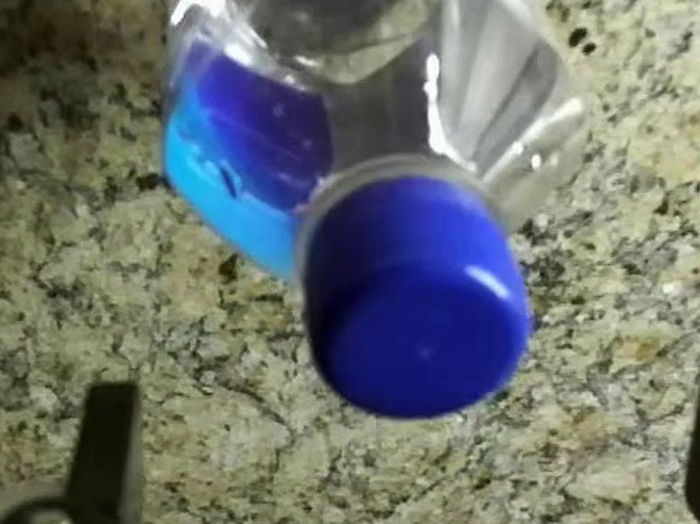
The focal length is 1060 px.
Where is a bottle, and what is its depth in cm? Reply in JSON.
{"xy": [372, 106], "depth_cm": 16.5}
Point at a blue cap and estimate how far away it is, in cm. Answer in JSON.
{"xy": [417, 305], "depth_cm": 13.7}
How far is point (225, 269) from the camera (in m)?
0.362
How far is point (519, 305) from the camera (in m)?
0.140
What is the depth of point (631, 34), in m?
0.308
